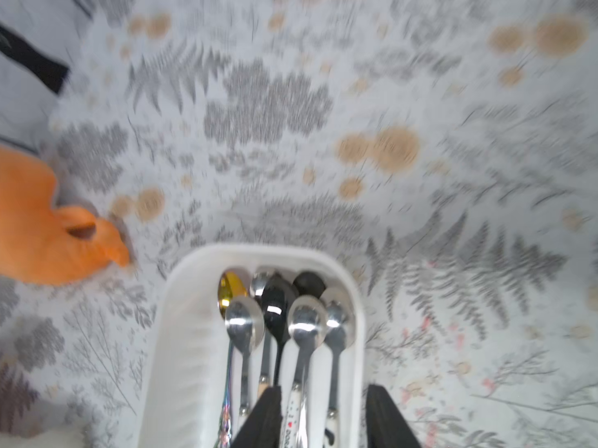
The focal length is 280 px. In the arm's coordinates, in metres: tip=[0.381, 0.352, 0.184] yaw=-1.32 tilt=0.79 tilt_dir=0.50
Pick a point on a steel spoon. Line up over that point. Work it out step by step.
Steel spoon: at (340, 337)
Where the gripper would land: (367, 361)
Offset right in the picture: about -0.020 m
Offset up in the picture: about 0.019 m
Picture right, in the arm's axes = (cos(yaw), sin(yaw)) = (cos(-1.32), sin(-1.32)) = (0.248, -0.969)
Picture up, in the arm's axes = (-sin(yaw), cos(yaw)) = (0.969, 0.248)
Move = offset right * picture right + offset up * picture up = -0.020 * (0.248, -0.969) + 0.019 * (0.969, 0.248) = (0.013, 0.024) m
Goal = tip + move = (0.381, 0.352) + (0.013, 0.024) = (0.394, 0.376) m
Distance to move = sqrt(0.013^2 + 0.024^2) = 0.027 m
Already lined up (within 0.02 m)? 0.027 >= 0.02, so no
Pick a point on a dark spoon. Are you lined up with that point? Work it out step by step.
Dark spoon: at (280, 293)
Where the gripper would land: (367, 361)
Offset right in the picture: about -0.071 m
Offset up in the picture: about 0.052 m
Picture right, in the arm's axes = (cos(yaw), sin(yaw)) = (cos(-1.32), sin(-1.32)) = (0.248, -0.969)
Picture up, in the arm's axes = (-sin(yaw), cos(yaw)) = (0.969, 0.248)
Move = offset right * picture right + offset up * picture up = -0.071 * (0.248, -0.969) + 0.052 * (0.969, 0.248) = (0.033, 0.082) m
Goal = tip + move = (0.381, 0.352) + (0.033, 0.082) = (0.414, 0.434) m
Distance to move = sqrt(0.033^2 + 0.082^2) = 0.088 m
Lined up (within 0.02 m)? 0.088 >= 0.02, so no
